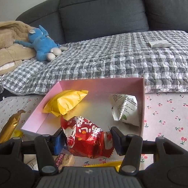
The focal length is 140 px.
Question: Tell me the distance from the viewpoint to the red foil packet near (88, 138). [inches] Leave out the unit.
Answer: 4.6

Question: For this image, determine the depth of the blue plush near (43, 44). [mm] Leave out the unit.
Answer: 724

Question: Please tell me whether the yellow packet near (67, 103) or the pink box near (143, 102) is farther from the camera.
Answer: yellow packet

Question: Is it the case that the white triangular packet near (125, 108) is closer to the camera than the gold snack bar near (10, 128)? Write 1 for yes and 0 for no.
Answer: 0

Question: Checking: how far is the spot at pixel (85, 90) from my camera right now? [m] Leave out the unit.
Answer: 0.368

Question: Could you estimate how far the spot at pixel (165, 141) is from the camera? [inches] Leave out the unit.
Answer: 3.2

